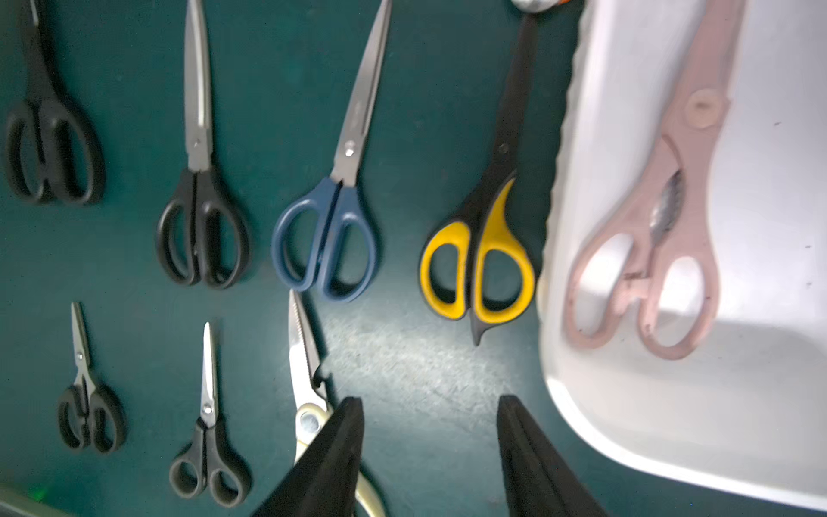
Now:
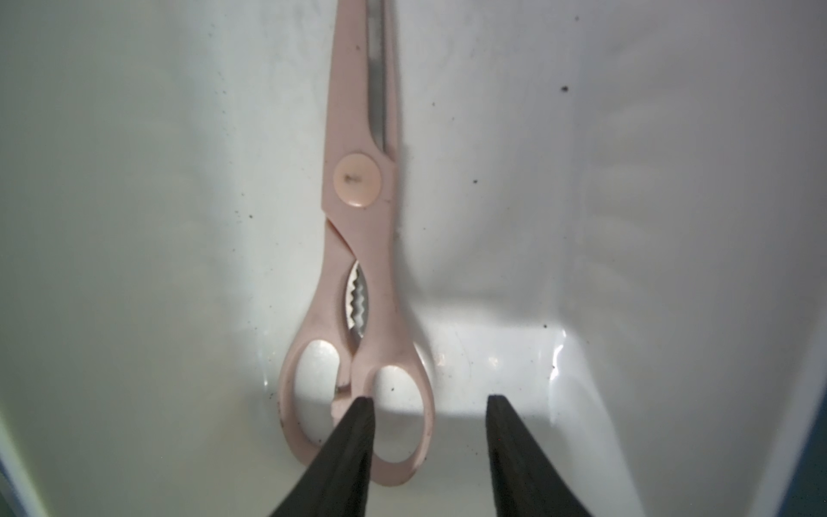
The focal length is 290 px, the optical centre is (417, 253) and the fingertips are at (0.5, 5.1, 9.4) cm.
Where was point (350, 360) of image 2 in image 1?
[650, 250]
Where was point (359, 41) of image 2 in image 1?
[728, 14]
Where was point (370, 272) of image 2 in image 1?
[693, 178]
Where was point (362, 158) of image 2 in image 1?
[714, 92]
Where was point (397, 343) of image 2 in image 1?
[702, 236]
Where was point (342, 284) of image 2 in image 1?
[662, 188]
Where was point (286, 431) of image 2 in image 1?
[568, 311]
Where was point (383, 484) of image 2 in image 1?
[662, 357]
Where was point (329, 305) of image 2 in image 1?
[649, 203]
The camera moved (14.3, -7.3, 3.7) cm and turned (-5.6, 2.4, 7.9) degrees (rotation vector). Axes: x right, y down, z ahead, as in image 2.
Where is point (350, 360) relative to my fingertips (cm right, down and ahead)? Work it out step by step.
Match in image 1: (650, 250)
Lens distortion: small
Without the rotation = (650, 250) rotated by (5.6, -2.4, -7.9) degrees = (629, 192)
Parallax in x = 629 - 350 = 279 px
Pixels from centre = 629 - 417 = 212 px
Depth = (focal length · move right - pixels from centre · move ahead) / parallax = (290 · 14.3 - 212 · 3.7) / 279 = (4147 - 784.4) / 279 = 3362.6 / 279 = 12.1 cm
Right of the camera ≈ -2.8 cm
Down from the camera ≈ 4.2 cm
Offset = (right, down, depth) - fingertips = (-2.8, 4.2, 12.1) - (0.5, 5.1, 9.4) = (-3.3, -0.9, 2.7) cm
Between the fingers? no
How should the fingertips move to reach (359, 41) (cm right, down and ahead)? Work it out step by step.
Match in image 1: (728, 14)
Lens distortion: small
Without the rotation = (728, 14) rotated by (5.6, -2.4, -7.9) degrees = (692, -70)
Parallax in x = 692 - 359 = 333 px
Pixels from centre = 692 - 417 = 275 px
Depth = (focal length · move right - pixels from centre · move ahead) / parallax = (290 · 14.3 - 275 · 3.7) / 333 = (4147 - 1017.5) / 333 = 3129.5 / 333 = 9.4 cm
Right of the camera ≈ -1.9 cm
Down from the camera ≈ -6.4 cm
Offset = (right, down, depth) - fingertips = (-1.9, -6.4, 9.4) - (0.5, 5.1, 9.4) = (-2.4, -11.5, 0.0) cm
Between the fingers? no
